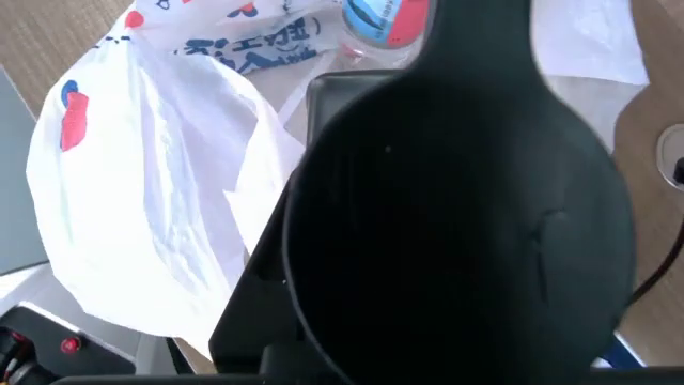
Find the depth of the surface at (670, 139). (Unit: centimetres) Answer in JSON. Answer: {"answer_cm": 27.2}
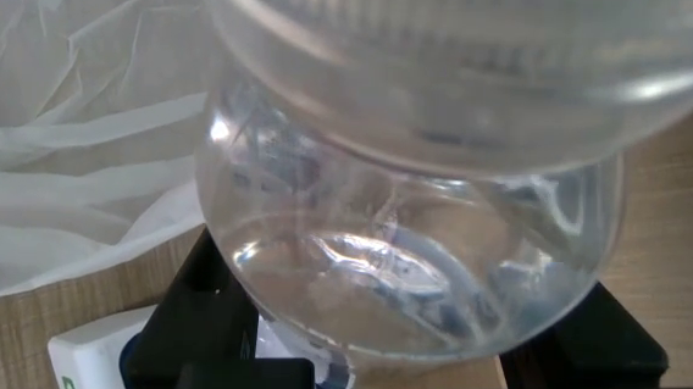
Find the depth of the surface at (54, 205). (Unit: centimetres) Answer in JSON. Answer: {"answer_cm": 18.1}
